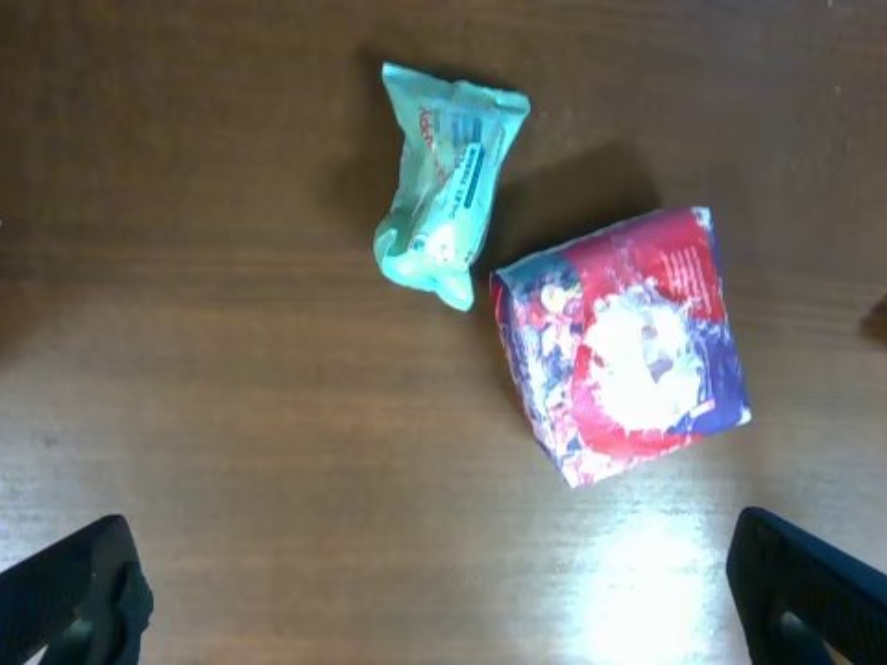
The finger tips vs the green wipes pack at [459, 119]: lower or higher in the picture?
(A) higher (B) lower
B
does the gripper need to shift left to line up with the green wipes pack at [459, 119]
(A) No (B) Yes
A
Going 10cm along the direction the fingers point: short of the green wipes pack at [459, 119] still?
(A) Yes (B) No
A
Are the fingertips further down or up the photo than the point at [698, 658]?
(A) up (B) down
A
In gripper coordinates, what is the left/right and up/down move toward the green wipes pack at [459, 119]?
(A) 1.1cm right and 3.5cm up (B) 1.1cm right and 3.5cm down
A
